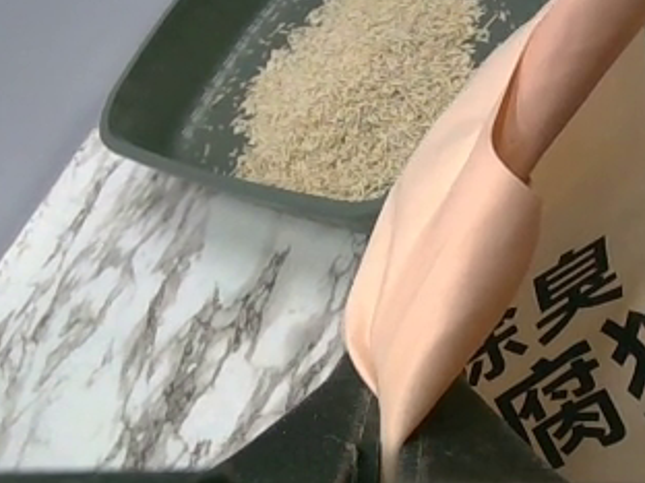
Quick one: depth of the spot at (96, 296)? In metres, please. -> 0.613 m
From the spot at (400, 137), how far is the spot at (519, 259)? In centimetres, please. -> 39.5 cm
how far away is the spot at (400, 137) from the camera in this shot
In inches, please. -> 19.1 in
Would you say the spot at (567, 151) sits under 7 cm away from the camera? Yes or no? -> No
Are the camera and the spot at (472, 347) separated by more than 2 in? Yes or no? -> Yes
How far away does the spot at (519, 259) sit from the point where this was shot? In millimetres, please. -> 95 mm
